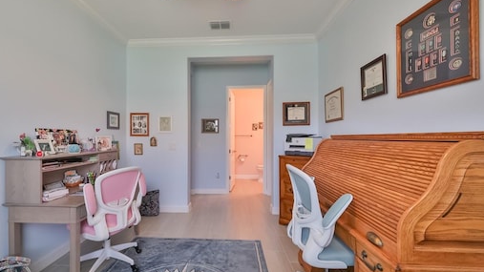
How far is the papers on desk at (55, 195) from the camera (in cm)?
168.9
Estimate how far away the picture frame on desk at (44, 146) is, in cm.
175.5
